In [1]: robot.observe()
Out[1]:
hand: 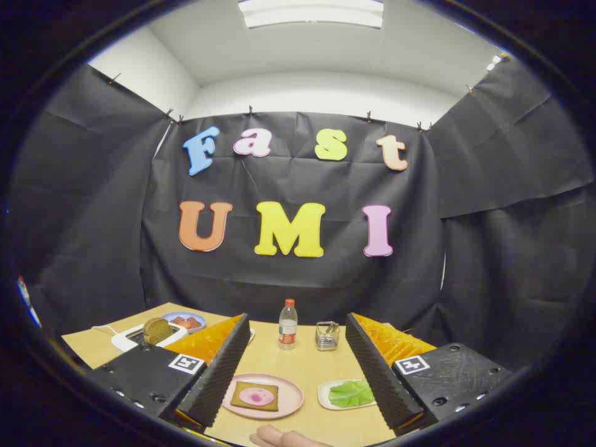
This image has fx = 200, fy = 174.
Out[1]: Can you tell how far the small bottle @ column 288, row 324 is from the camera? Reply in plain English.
22.9 inches or so.
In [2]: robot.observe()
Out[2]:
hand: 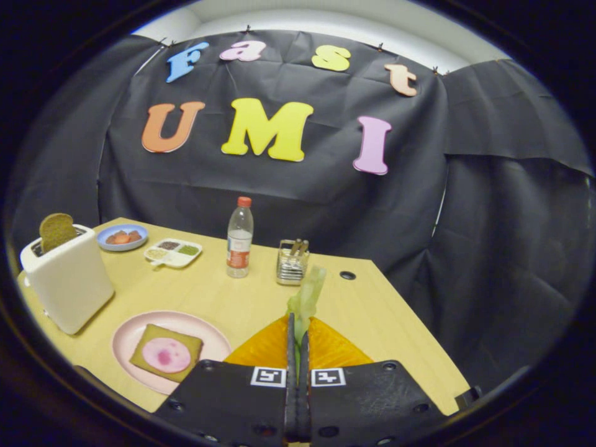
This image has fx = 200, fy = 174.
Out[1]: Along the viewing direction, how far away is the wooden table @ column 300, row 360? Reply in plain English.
Approximately 19.8 inches.
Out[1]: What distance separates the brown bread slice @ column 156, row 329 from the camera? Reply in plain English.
Somewhere near 11.7 inches.
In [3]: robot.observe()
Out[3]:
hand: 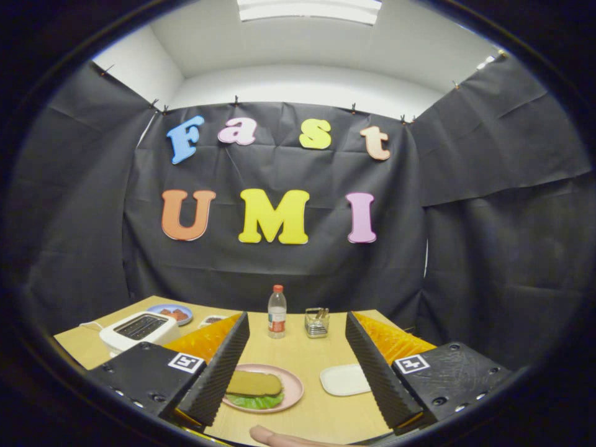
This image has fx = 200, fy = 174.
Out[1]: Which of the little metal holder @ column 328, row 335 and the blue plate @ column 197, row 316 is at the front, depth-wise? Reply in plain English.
Looks like the little metal holder.
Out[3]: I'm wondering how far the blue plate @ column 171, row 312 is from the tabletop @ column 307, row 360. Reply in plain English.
22.9 inches or so.
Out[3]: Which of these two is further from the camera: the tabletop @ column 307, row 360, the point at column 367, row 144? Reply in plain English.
The point at column 367, row 144 lies farther out.
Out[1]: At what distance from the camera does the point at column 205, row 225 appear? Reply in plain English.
Close to 39.7 inches.
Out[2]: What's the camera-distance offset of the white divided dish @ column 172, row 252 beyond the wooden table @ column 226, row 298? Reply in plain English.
The gap is 4.5 inches.
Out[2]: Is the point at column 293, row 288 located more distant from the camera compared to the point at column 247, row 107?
No
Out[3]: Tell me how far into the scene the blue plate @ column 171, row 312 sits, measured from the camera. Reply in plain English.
Maybe 24.6 inches.
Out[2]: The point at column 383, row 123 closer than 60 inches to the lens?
Yes
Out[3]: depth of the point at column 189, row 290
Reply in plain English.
It's about 35.3 inches away.
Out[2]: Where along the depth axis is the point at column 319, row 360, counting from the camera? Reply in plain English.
It's about 3.0 inches away.
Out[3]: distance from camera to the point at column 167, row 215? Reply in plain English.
36.7 inches, roughly.
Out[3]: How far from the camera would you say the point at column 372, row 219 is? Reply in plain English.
41.2 inches, roughly.
